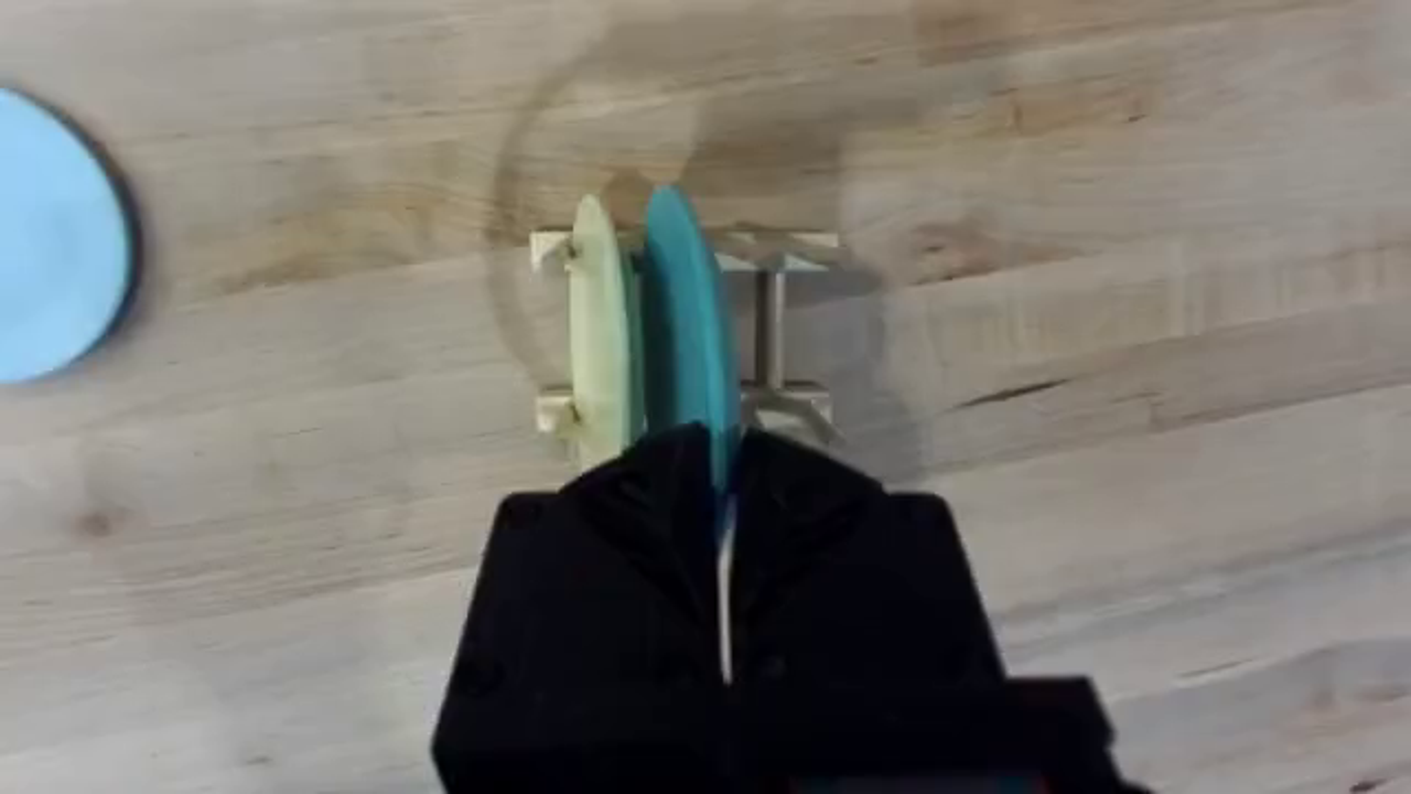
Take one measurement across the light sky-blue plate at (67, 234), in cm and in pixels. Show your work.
Actual size ≈ 9.0 cm
Opposite edges: (67, 126), (67, 362)
Size in the image = 362 - 126 = 236 px
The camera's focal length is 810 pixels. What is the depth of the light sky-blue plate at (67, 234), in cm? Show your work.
Distance = focal length * actual size / size in the image = 810 * 9.0 / 236 = 30.9 cm
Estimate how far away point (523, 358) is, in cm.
34.5
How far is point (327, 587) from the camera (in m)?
0.358
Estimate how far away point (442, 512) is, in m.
0.356
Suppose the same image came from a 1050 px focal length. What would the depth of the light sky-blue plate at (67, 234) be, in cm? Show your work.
Distance = focal length * actual size / size in the image = 1050 * 9.0 / 236 = 40.0 cm
